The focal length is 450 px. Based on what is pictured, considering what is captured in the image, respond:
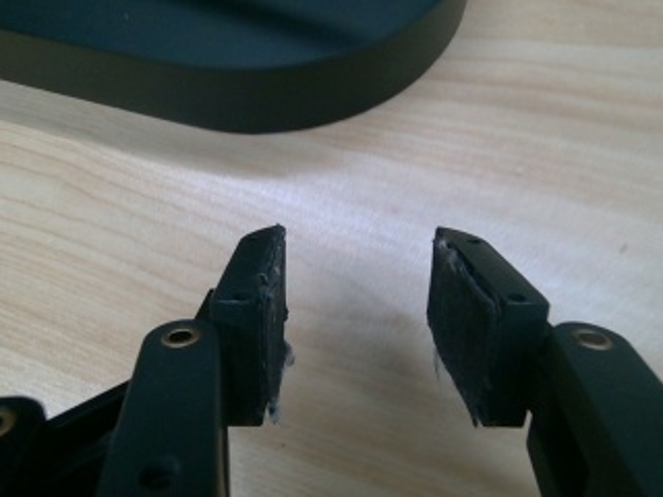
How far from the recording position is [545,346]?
71 millimetres

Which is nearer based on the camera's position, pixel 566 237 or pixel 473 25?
pixel 566 237

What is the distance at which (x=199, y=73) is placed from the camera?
0.124m

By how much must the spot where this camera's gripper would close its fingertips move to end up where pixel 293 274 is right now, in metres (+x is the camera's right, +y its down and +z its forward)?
(-0.018, 0.001, 0.017)

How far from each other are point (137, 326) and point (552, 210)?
125 mm

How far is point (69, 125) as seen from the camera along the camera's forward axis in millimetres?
152

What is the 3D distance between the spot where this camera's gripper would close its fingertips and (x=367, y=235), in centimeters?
2.4

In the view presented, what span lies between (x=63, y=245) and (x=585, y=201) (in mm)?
159

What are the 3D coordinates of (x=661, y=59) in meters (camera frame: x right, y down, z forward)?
(0.114, -0.065, 0.157)

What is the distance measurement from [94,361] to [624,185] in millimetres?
163

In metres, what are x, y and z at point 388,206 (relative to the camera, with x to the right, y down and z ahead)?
(0.017, -0.013, 0.137)

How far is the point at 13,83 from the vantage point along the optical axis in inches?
6.26

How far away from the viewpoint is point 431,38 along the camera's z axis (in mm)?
142

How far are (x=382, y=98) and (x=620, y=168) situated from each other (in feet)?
0.254

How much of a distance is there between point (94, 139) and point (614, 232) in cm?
16.6

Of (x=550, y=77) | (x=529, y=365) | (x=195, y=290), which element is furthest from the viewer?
(x=550, y=77)

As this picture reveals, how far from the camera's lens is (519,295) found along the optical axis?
0.072 meters

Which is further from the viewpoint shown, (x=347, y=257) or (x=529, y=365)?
(x=347, y=257)

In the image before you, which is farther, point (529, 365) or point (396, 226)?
point (396, 226)

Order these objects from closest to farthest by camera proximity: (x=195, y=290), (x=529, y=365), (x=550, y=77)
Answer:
(x=529, y=365) < (x=195, y=290) < (x=550, y=77)

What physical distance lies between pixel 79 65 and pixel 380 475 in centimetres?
14.6

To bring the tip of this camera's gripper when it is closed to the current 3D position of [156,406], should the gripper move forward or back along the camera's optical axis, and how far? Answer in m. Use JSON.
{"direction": "back", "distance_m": 0.057}

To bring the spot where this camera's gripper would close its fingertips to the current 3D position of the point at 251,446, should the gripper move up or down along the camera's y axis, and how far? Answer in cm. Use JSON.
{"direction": "down", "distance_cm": 4.3}

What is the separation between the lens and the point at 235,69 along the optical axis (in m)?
0.122

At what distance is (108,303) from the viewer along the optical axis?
12.8cm

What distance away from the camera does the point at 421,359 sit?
0.394 feet

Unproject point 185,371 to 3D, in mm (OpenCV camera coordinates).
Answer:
(-20, 17, 62)
